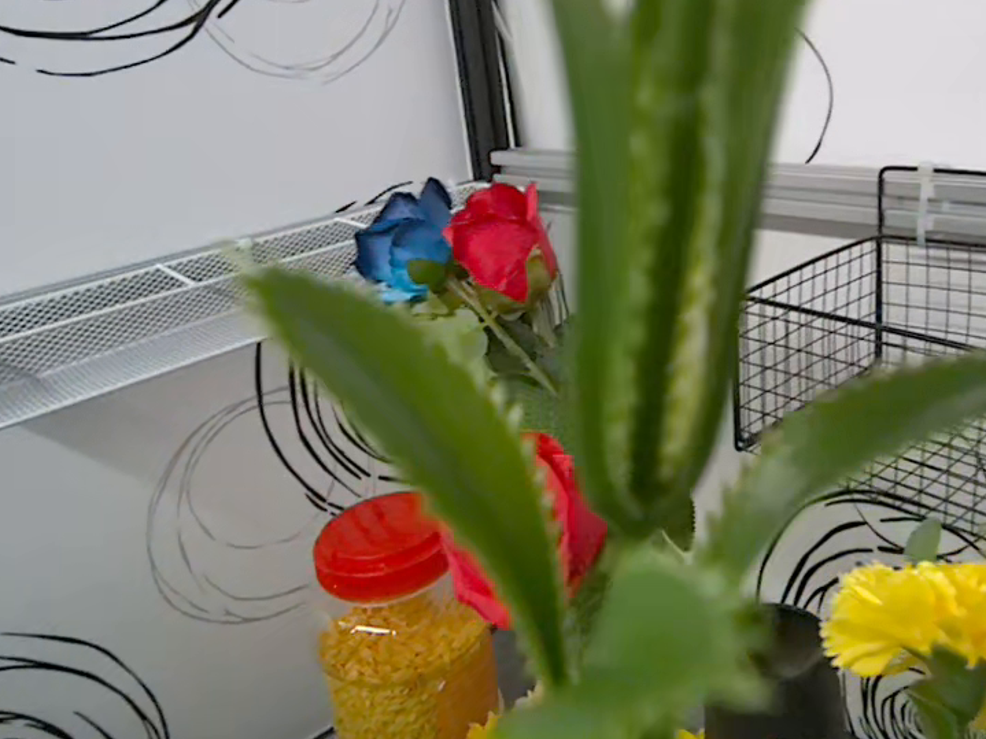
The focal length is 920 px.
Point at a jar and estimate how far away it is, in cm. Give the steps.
Position in the image: (405, 645)
Edge pixels: (322, 666), (490, 638)
Size in the image = √((490 − 322)² + (666 − 638)²) = 170 px
Physical size ≈ 12.4 cm
Depth = focal length × physical size ÷ size in the image = 920 × 12.4 ÷ 170 = 67.1 cm
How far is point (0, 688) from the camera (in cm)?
68.2
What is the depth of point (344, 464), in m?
0.85
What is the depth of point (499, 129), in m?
0.88
